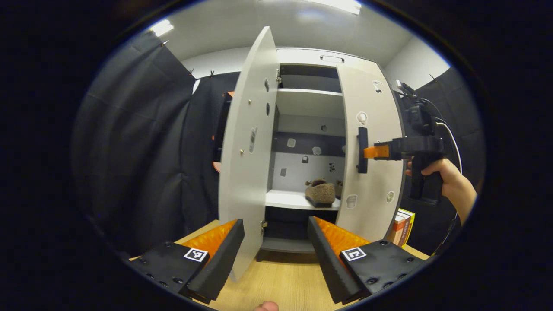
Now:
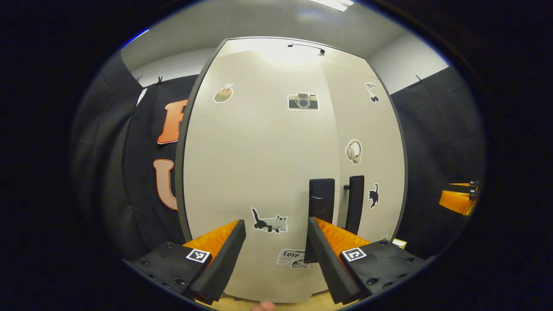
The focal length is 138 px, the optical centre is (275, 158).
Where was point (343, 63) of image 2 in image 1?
[358, 68]
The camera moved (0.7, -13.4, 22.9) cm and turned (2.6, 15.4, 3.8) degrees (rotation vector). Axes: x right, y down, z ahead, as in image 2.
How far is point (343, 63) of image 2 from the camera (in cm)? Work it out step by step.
Match in image 1: (358, 68)
Lens distortion: too large to triangulate
Depth ≈ 32.0 cm
